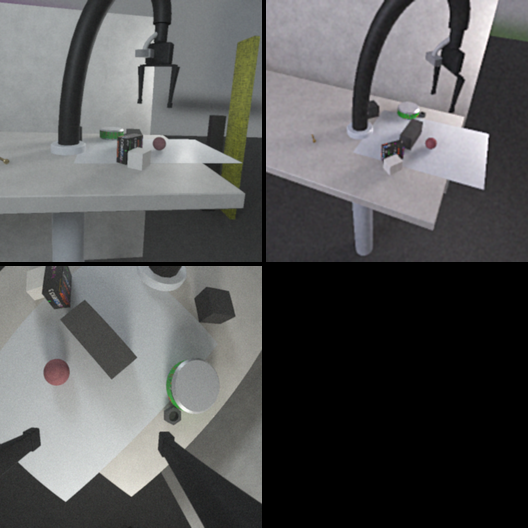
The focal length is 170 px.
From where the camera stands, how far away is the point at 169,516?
120.4cm

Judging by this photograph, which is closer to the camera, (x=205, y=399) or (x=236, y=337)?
(x=205, y=399)

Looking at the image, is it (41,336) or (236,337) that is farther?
(236,337)

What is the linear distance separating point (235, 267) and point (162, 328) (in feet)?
0.904

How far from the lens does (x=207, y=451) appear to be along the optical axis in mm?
621

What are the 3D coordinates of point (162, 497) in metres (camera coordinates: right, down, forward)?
(0.260, 0.780, 1.173)

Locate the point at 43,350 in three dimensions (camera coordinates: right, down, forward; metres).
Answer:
(-0.139, -0.076, 0.245)

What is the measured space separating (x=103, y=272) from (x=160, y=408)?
257 millimetres

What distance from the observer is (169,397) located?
263 mm

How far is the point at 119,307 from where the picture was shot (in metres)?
0.253

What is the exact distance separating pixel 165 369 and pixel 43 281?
22.7cm

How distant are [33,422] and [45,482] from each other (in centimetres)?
11.6

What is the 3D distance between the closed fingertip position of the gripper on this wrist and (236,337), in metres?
0.317

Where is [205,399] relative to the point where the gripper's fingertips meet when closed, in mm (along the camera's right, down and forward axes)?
(143, -35, 104)

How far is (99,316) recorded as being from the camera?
0.202 meters

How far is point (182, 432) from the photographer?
0.284 meters

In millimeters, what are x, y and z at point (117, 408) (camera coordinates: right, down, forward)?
(-21, 18, 267)

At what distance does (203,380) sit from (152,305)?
14.8cm

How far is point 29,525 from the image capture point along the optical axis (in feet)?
3.529

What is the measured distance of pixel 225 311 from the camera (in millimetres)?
224

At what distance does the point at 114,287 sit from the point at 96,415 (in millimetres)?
216

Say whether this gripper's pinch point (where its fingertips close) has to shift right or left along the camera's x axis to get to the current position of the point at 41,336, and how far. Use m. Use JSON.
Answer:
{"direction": "left", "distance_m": 0.116}

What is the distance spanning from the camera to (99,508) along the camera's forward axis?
3.688 ft
